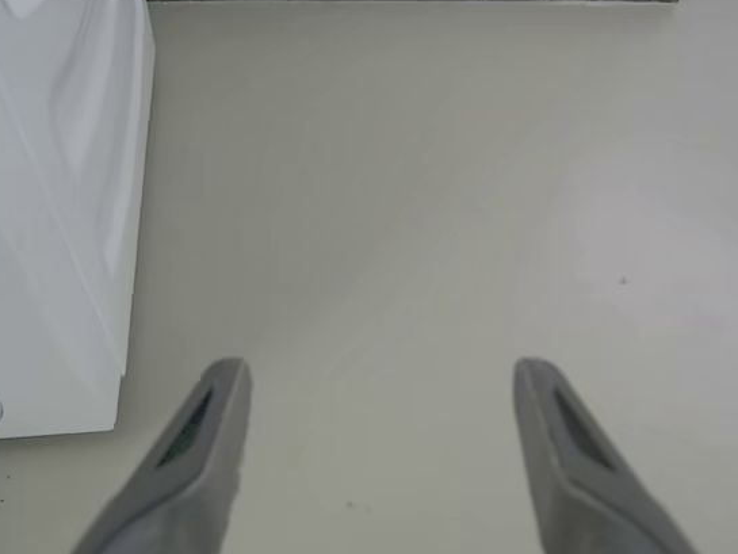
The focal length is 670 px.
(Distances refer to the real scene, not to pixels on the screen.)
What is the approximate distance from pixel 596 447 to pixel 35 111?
1.113 feet

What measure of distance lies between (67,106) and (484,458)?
0.37m

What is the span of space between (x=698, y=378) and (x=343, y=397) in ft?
0.98

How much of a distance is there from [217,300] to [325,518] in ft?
0.70

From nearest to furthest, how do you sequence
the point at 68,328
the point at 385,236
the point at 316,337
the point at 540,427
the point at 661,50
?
the point at 540,427, the point at 68,328, the point at 316,337, the point at 385,236, the point at 661,50

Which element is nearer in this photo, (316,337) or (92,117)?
(92,117)

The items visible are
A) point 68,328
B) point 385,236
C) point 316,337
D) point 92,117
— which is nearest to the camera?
point 68,328

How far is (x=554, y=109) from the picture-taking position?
2.526 feet

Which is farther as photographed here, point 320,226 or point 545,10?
point 545,10

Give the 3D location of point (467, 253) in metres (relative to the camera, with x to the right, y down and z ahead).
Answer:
(0.091, -0.021, 0.625)

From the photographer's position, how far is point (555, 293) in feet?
1.98

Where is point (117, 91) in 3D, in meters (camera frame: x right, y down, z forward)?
(-0.205, -0.150, 0.557)

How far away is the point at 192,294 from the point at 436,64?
0.42 m

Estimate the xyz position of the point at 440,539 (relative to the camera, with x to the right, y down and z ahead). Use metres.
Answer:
(0.050, 0.184, 0.453)

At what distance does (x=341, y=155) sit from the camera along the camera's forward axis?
70.0cm

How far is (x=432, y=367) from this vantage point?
1.784 ft

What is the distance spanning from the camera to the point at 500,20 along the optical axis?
0.88 metres

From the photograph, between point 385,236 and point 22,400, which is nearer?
point 22,400

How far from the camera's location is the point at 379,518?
18.11 inches

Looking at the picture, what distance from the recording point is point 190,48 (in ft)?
2.62

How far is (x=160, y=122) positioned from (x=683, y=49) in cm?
64.4

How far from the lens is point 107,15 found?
1.782 ft

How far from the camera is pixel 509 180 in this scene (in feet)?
2.27
